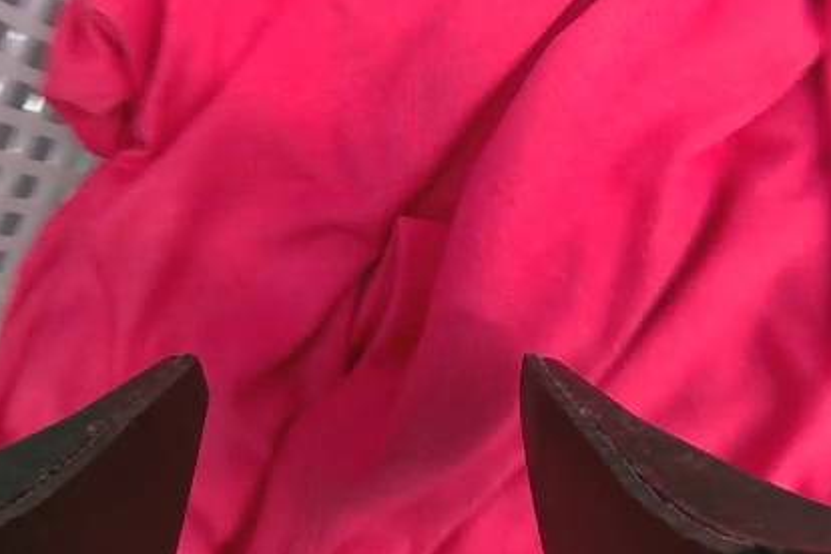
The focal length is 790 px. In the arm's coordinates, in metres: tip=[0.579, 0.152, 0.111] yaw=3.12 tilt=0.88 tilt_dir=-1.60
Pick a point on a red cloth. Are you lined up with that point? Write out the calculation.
Red cloth: at (749, 81)
Spot straight below the gripper: (363, 353)
Error right in the image ≈ 0.081 m
Error up in the image ≈ 0.058 m
Image right, in the arm's axes = (cos(yaw), sin(yaw)) = (cos(3.12), sin(3.12)) = (-1.000, 0.022)
Image up, in the arm's axes = (-sin(yaw), cos(yaw)) = (-0.022, -1.000)
Move = error right × image right + error up × image up = 0.081 × (-1.000, 0.022) + 0.058 × (-0.022, -1.000) = (-0.082, -0.056) m
Goal = tip + move = (0.579, 0.152) + (-0.082, -0.056) = (0.497, 0.096) m
Length of the move = √((-0.082)² + (-0.056)²) = 0.099 m
Lined up (within 0.02 m)? 0.099 ≥ 0.02, so no
